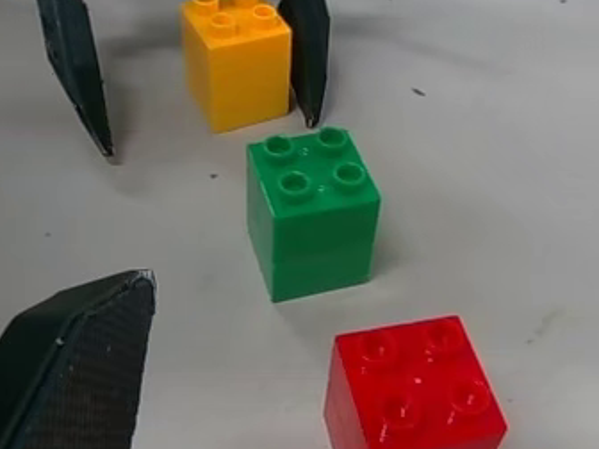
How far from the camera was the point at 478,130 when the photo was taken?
0.867 feet

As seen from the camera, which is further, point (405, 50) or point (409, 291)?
point (405, 50)

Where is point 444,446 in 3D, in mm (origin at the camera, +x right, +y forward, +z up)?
(31, 149, -47)

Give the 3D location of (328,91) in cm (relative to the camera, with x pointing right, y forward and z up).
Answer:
(1.2, 27.5, 5.2)

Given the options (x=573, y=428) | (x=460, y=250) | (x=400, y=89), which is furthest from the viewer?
(x=400, y=89)

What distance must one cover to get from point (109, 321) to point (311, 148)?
12.7cm

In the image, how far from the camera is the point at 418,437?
0.489 feet

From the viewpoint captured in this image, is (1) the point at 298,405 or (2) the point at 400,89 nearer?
(1) the point at 298,405

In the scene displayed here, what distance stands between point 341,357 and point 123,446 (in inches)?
3.08

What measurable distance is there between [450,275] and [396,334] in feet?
0.20

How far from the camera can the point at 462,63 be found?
0.961ft

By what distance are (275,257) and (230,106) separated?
77mm

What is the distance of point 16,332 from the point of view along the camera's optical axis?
0.250ft

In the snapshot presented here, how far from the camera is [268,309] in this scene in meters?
0.21

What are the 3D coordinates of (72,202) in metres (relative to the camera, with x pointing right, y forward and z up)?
(-0.073, 0.228, 0.007)

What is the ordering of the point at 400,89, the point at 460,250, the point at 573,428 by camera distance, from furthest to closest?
the point at 400,89
the point at 460,250
the point at 573,428

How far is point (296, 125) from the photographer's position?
0.26 metres

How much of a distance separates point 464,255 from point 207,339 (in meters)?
0.09

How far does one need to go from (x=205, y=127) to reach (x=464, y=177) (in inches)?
3.73

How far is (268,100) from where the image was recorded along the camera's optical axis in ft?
0.84

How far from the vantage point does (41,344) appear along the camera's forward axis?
0.07 metres

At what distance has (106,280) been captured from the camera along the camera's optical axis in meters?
0.10
